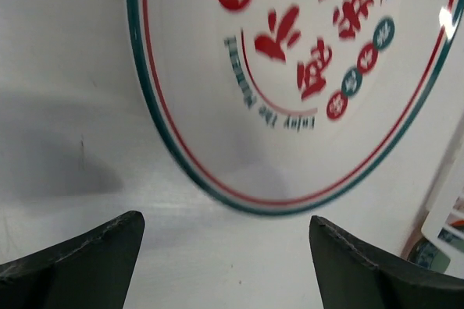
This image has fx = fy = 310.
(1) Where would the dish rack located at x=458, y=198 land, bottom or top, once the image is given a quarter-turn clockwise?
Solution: bottom
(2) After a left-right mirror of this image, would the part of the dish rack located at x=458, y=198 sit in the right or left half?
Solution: left
